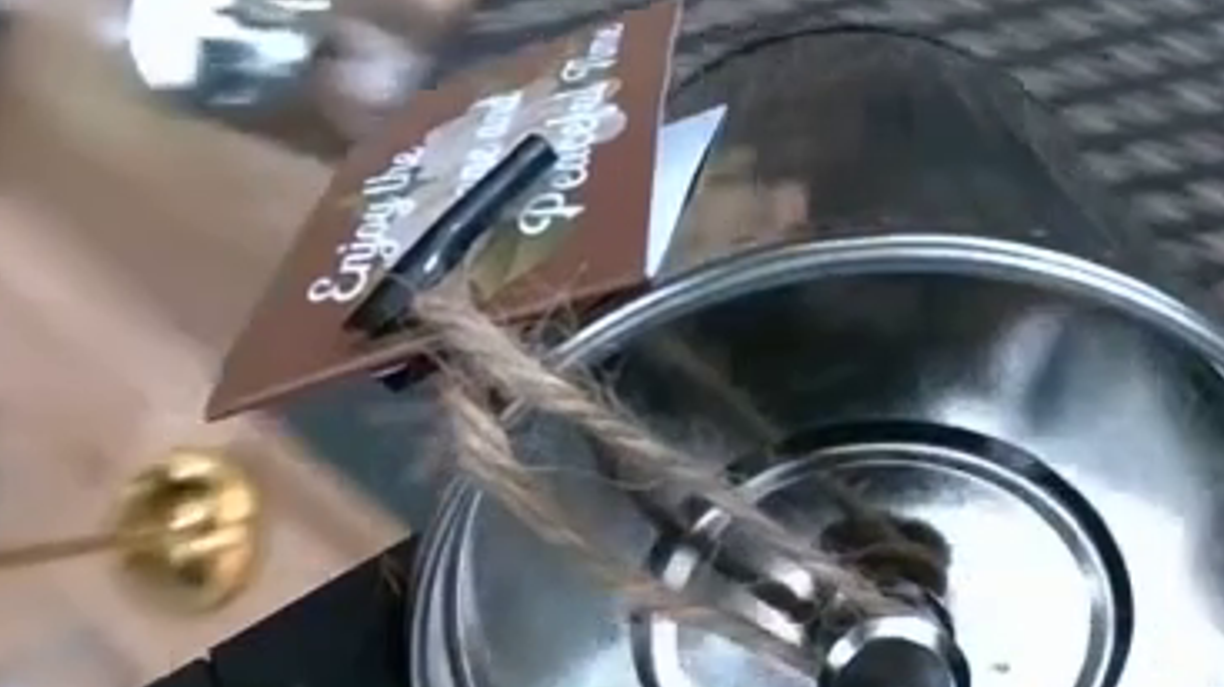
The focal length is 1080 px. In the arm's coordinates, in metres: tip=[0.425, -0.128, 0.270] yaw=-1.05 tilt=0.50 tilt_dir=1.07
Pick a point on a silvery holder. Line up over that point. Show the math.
Silvery holder: pixel (868, 631)
Going straight down, the gripper lands at: (878, 561)
Error right in the picture ≈ 0.005 m
Error up in the picture ≈ -0.002 m
Picture right, in the arm's axes = (cos(yaw), sin(yaw)) = (cos(-1.05), sin(-1.05)) = (0.498, -0.867)
Picture up, in the arm's axes = (-sin(yaw), cos(yaw)) = (0.867, 0.498)
Move = error right × picture right + error up × picture up = 0.005 × (0.498, -0.867) + (-0.002) × (0.867, 0.498) = (0.001, -0.005) m
Target = tip + move = (0.425, -0.128) + (0.001, -0.005) = (0.426, -0.133) m
Distance to move = √(0.001² + (-0.005)²) = 0.005 m
Lined up before the move (within 0.02 m)? 0.005 < 0.02, so yes
